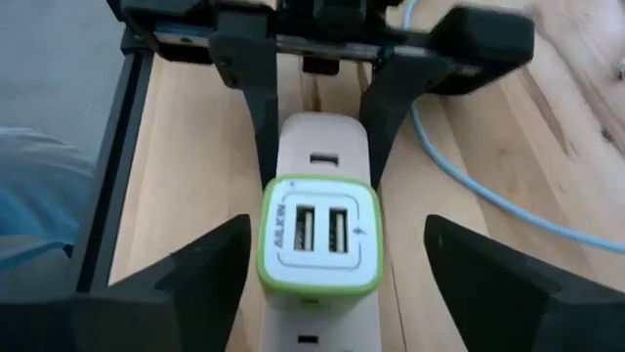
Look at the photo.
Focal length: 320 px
[INFO] fingertips to the green-rimmed USB charger near (320, 235): 3.1 centimeters
[INFO] depth of the black frame rail near (111, 155): 18.0 centimeters
[INFO] claw alignment to the black frame rail near (111, 155): 12.5 centimeters to the left / 0.3 centimeters up
